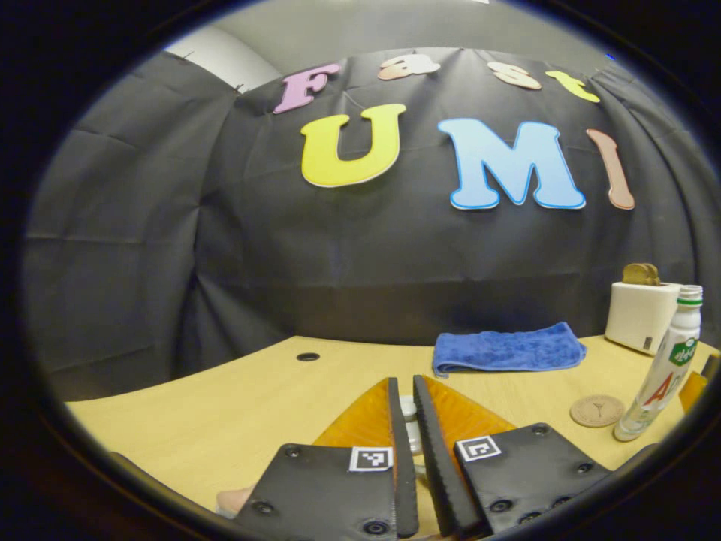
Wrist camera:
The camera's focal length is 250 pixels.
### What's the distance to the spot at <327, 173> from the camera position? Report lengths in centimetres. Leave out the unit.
66.6

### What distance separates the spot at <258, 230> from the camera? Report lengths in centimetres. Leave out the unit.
73.0

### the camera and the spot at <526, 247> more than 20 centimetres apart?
Yes.

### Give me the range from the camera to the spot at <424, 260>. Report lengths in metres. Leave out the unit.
0.597

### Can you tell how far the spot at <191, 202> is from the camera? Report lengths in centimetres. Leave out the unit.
74.4

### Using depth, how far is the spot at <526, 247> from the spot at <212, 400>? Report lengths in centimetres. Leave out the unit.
77.2

